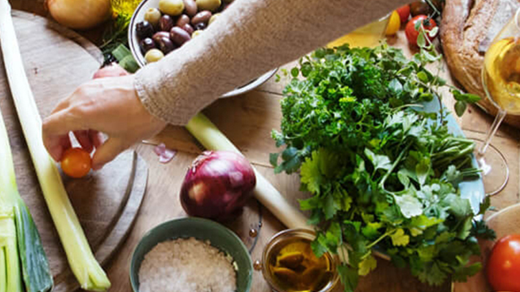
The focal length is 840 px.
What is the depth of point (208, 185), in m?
0.89
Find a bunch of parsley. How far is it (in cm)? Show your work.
Position in the image: (380, 163)
Opposite edges: (319, 49), (441, 282)
Size in pixels = sqrt((441 - 319)**2 + (282 - 49)**2) = 263 px
Actual size ~ 27.2 cm
Depth = focal length * actual size / size in pixels = 840 * 27.2 / 263 = 86.9 cm
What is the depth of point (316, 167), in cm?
87.6
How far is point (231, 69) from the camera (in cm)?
84.4
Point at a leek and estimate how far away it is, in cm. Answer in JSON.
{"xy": [3, 201], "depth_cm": 92.6}
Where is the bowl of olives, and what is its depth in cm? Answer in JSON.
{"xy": [182, 19], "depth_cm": 104.0}
